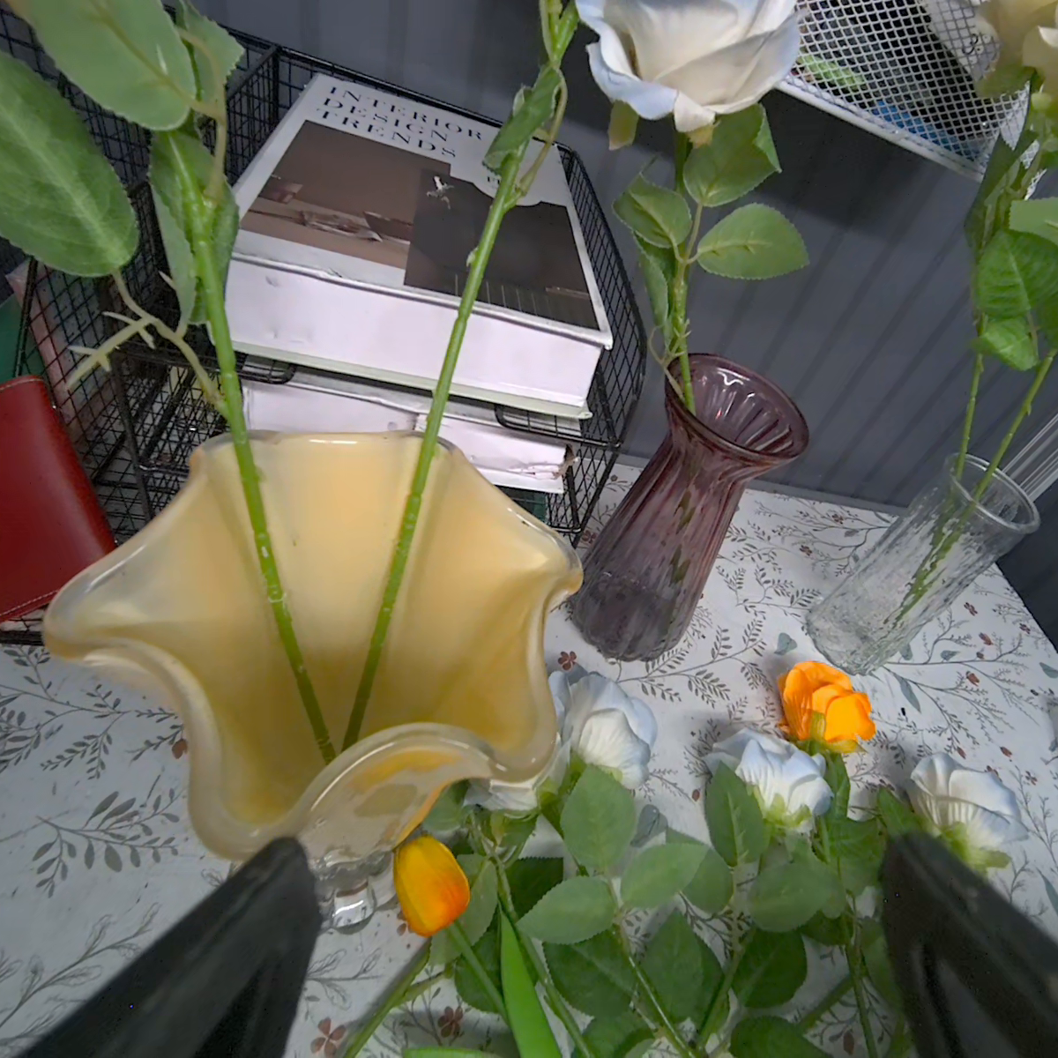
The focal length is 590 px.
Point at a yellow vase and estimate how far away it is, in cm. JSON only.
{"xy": [314, 596], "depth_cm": 24.5}
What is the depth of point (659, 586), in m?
0.43
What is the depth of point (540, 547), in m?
0.23
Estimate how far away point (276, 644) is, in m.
0.24
